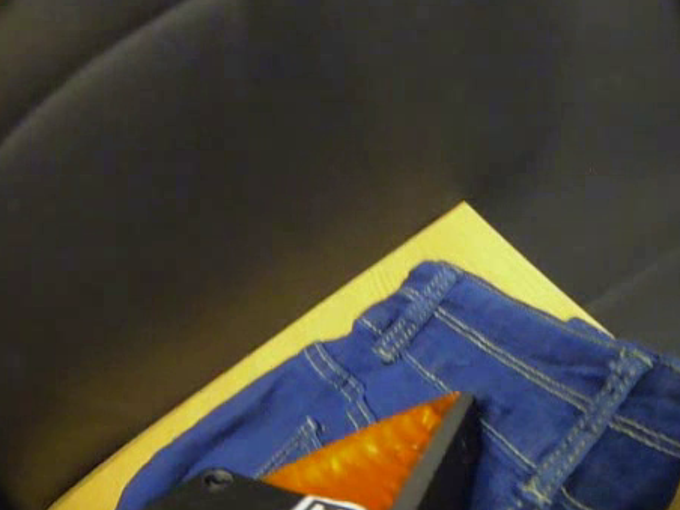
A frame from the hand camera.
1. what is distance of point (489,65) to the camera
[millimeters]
236 millimeters.
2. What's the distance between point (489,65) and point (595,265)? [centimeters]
20.1 centimeters.
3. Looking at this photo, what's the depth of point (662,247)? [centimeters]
34.0 centimeters.
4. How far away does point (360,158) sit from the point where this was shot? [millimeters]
246 millimeters.
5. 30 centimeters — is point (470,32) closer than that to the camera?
Yes.
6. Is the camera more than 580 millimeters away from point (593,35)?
No.
